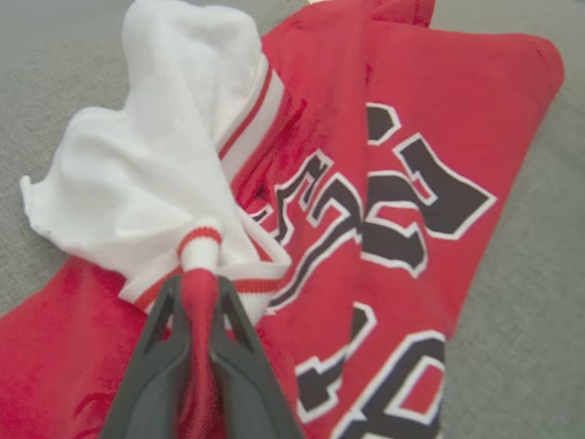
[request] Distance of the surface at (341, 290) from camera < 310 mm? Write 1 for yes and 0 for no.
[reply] 1
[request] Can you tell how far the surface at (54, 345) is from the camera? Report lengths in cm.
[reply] 11.0 cm
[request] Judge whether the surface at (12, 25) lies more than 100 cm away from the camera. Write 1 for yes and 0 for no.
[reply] 0
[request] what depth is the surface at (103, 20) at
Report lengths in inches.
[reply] 12.3 in
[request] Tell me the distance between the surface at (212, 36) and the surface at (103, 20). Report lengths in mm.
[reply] 224 mm
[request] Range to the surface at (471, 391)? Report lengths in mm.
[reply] 145 mm
